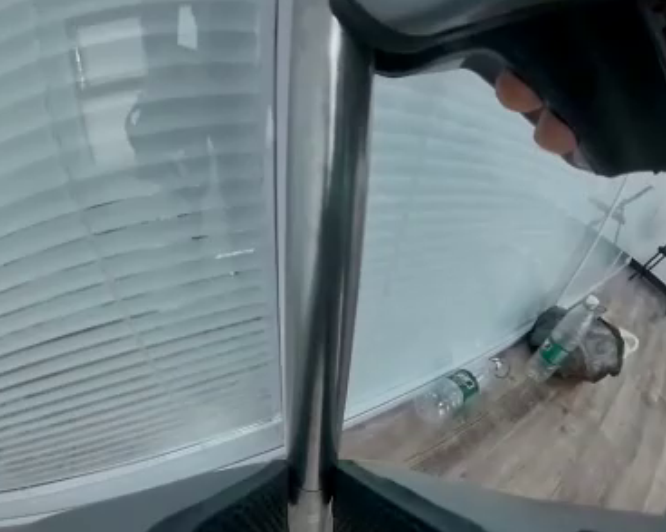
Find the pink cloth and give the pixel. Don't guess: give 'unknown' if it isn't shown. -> unknown
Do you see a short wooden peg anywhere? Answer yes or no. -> no
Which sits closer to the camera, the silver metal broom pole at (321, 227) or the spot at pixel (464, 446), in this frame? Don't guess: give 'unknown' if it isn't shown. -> silver metal broom pole at (321, 227)
